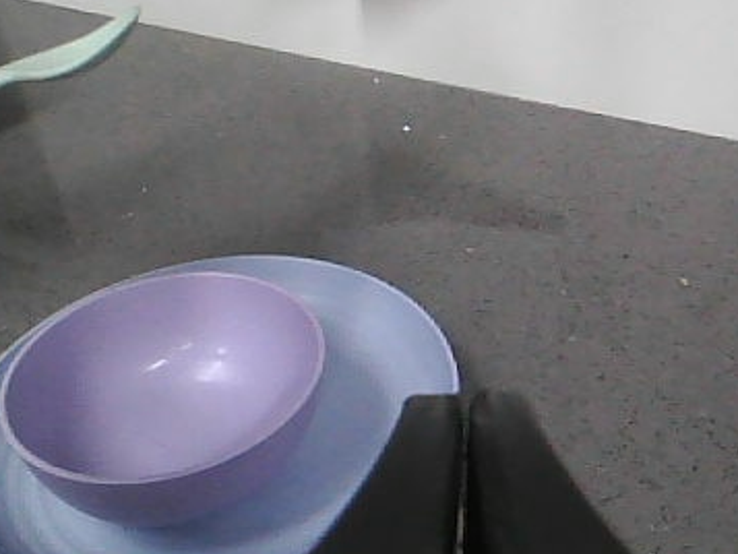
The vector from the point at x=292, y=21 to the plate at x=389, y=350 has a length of 17 inches.
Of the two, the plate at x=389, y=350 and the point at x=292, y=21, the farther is the point at x=292, y=21.
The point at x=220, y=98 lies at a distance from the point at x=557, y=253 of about 13 inches.
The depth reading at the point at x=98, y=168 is 28 inches.
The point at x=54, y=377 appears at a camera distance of 18 inches.
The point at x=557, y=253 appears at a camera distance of 24 inches.
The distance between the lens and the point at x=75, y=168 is 28 inches.
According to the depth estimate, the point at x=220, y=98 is 32 inches from the camera.
